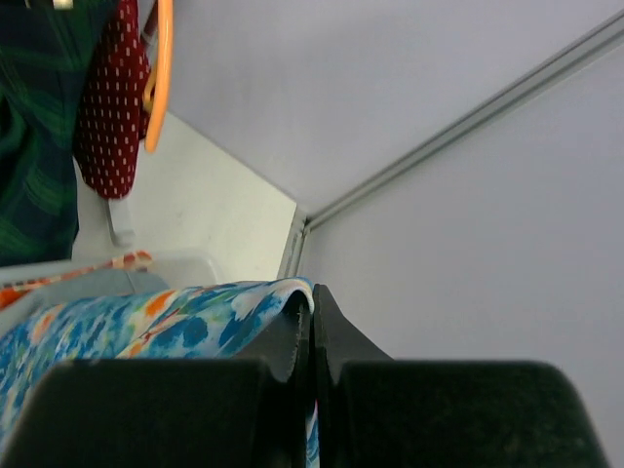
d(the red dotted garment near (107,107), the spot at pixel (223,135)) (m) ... 0.457
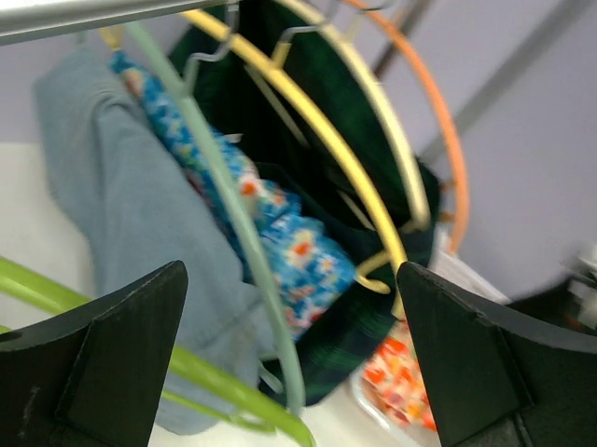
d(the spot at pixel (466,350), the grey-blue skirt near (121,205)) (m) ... 0.302
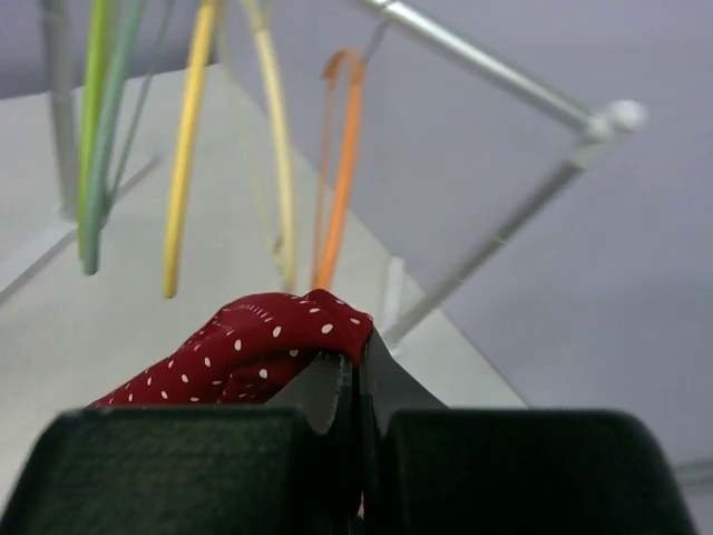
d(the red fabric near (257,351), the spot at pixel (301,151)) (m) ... 0.844
